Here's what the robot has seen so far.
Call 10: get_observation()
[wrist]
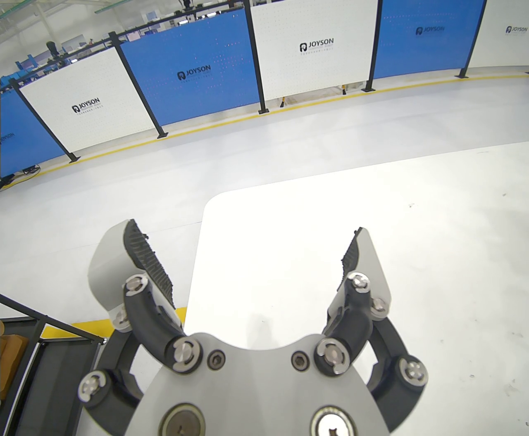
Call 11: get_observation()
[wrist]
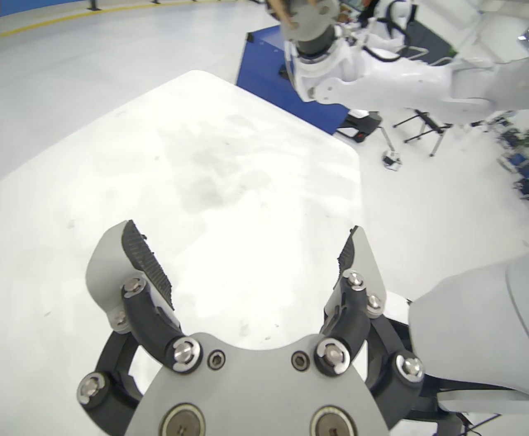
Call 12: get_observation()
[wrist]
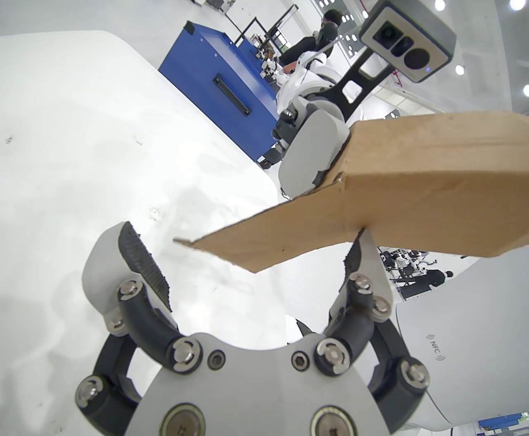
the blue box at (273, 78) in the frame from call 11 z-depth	0.6 metres
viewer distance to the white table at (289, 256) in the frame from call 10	0.3 metres
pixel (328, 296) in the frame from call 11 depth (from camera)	0.3 metres
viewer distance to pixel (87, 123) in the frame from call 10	2.4 metres
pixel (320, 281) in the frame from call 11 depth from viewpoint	0.3 metres
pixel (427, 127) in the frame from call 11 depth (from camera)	3.6 metres
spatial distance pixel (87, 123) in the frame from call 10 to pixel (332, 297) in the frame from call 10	3.4 metres
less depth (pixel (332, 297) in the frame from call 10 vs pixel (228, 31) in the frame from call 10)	pixel (332, 297) in the frame from call 10
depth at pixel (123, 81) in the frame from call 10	2.2 metres
